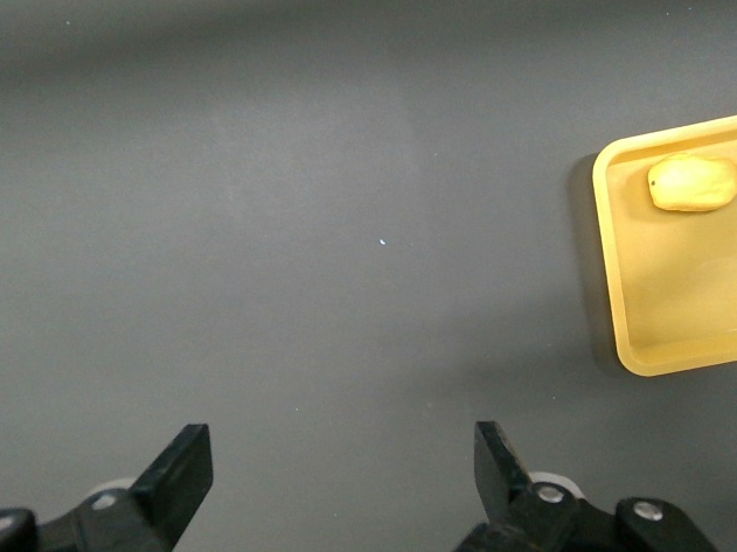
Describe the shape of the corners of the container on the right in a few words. Smoothly rounded
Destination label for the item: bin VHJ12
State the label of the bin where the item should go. The item should go in bin VHJ12.
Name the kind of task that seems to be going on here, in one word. Sorting
From the spot at (577, 405), how far is the tray at pixel (617, 309) (m)? Format: JSON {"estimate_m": 0.128}
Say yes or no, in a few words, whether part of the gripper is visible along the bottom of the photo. Yes, it is visible
